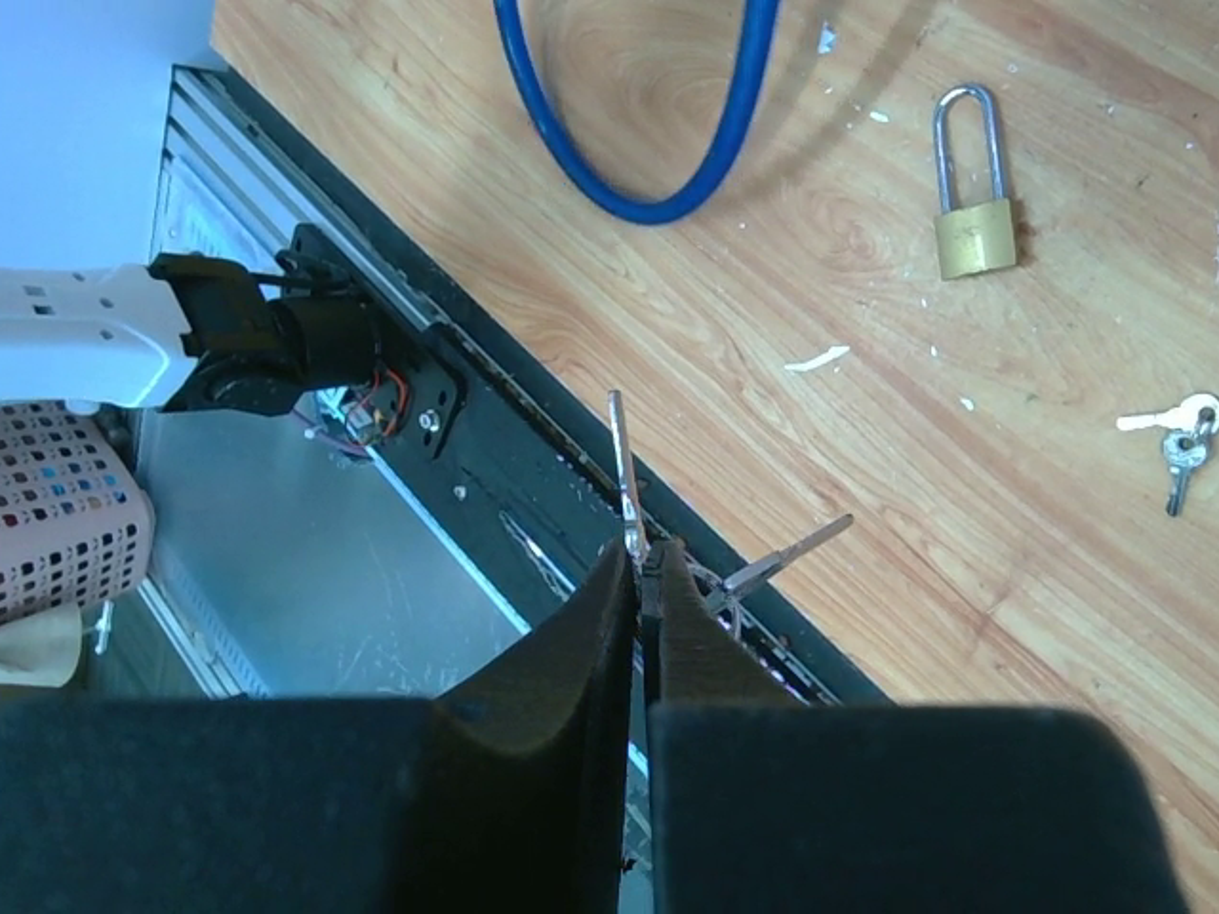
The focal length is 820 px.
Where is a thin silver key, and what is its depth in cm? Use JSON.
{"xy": [1183, 442], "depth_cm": 29.9}
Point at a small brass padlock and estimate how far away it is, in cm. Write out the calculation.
Position in the image: (976, 248)
Edge pixels: (959, 87), (979, 272)
Span in pixels = √((979 - 959)² + (272 - 87)²) = 186 px
Real span ≈ 7.4 cm
Depth = focal length × real span / span in pixels = 820 × 7.4 / 186 = 32.6 cm
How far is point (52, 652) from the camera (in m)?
0.774
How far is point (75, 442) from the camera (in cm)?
83.5
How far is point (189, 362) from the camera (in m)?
0.430
